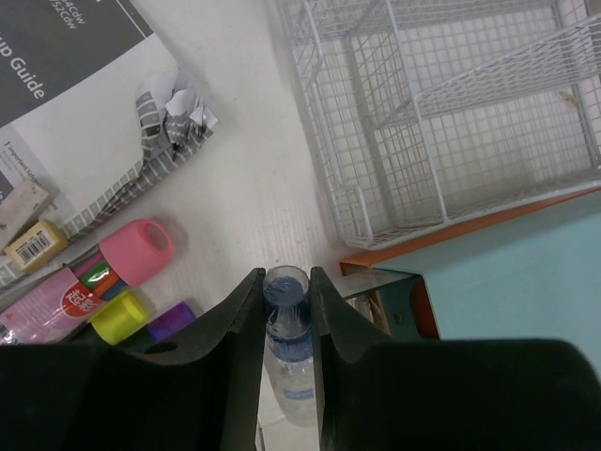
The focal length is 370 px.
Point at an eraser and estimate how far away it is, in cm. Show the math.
Pixel: (42, 241)
Endpoints: (26, 232), (48, 260)
Span in the image = sqrt((48 - 26)^2 + (260 - 232)^2) = 36 px
Physical span: about 2.4 cm
Depth = focal length * physical span / span in the image = 370 * 2.4 / 36 = 24.7 cm
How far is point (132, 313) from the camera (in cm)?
27.9
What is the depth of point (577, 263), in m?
0.206
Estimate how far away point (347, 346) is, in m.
0.073
